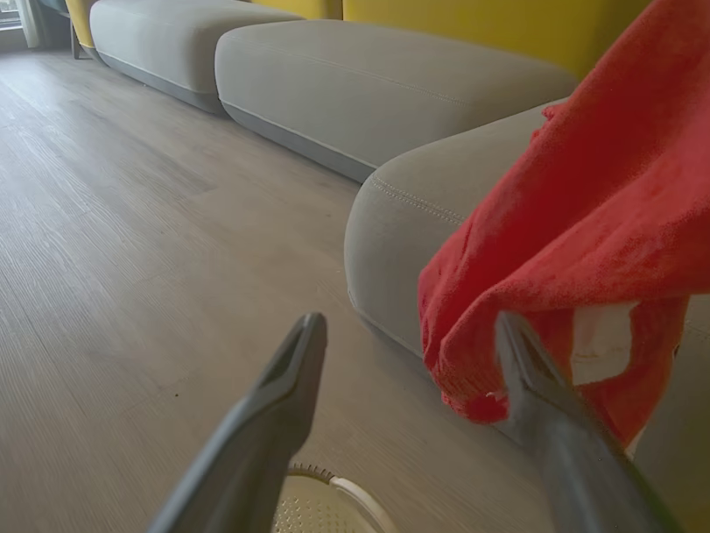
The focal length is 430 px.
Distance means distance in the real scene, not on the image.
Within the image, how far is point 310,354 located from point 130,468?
0.664 meters

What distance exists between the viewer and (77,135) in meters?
1.659

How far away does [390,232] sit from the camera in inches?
22.24

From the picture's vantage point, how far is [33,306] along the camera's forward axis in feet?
2.989

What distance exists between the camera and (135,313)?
0.888m

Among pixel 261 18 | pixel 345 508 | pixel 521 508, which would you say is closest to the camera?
pixel 345 508

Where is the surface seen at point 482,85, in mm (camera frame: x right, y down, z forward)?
(286, -411, 941)

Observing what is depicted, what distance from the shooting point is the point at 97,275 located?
98.9 centimetres

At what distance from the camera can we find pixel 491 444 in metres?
0.617

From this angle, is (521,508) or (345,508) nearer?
(345,508)

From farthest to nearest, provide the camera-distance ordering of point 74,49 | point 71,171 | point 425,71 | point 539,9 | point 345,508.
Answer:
point 74,49, point 71,171, point 539,9, point 425,71, point 345,508

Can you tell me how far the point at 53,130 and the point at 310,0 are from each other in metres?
1.094

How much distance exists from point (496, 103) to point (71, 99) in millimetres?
1889

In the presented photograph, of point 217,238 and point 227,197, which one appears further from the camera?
point 227,197

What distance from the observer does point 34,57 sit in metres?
2.664

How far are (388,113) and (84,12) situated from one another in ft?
6.994

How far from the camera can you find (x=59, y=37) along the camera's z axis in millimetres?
2881

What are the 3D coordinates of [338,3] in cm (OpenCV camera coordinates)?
(-6.9, -109.0, 180.3)

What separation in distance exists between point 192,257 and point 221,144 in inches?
27.02

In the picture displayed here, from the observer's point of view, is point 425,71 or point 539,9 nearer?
point 425,71

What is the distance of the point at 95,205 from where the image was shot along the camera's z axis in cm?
123.6

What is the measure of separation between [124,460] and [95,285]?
17.61 inches

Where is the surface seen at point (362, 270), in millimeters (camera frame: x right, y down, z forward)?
(11, 6, 633)
